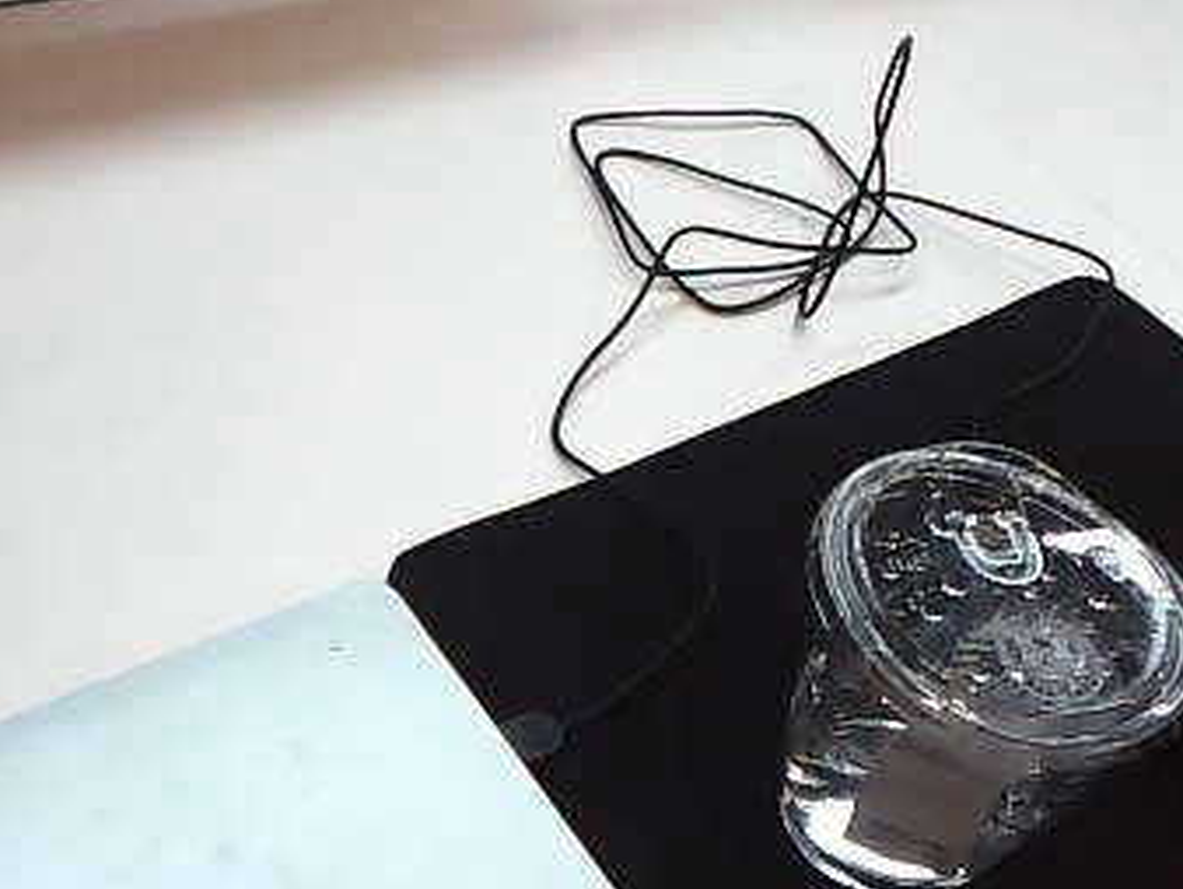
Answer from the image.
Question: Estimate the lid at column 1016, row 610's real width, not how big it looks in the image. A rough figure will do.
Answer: Approx. 0.09 metres

